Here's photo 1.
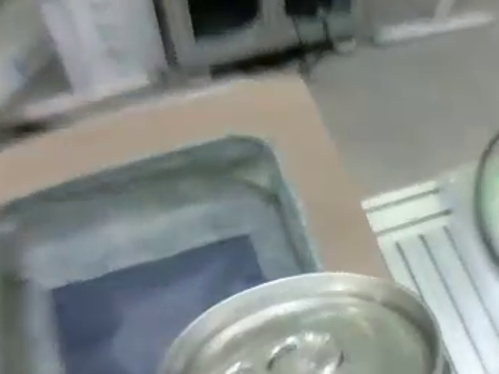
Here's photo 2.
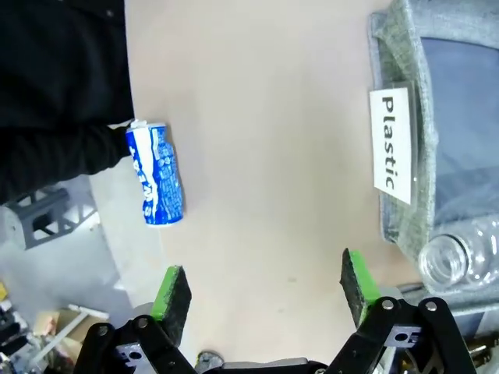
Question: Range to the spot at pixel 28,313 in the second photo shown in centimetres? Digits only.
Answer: 233.4

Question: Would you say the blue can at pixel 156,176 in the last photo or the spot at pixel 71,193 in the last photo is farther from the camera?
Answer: spot at pixel 71,193 in the last photo

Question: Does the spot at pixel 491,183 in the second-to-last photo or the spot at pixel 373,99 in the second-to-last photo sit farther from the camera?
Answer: spot at pixel 373,99 in the second-to-last photo

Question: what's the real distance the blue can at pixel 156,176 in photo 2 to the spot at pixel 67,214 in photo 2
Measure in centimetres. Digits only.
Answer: 174.9

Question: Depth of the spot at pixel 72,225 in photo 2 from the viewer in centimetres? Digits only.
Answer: 165.4

